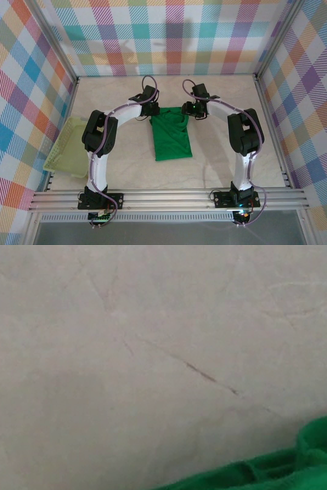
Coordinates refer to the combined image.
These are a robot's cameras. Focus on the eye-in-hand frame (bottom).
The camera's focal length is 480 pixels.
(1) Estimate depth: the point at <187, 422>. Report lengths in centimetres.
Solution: About 13.5 centimetres from the camera.
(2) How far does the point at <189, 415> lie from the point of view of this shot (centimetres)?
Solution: Close to 13.6 centimetres.
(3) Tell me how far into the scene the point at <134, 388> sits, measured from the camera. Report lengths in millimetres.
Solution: About 133 millimetres from the camera.
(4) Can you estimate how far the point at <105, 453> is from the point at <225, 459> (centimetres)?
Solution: That's roughly 3.4 centimetres.
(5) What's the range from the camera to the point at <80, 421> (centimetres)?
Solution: It's roughly 12.8 centimetres from the lens.
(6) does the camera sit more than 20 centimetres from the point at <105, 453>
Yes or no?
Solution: No.
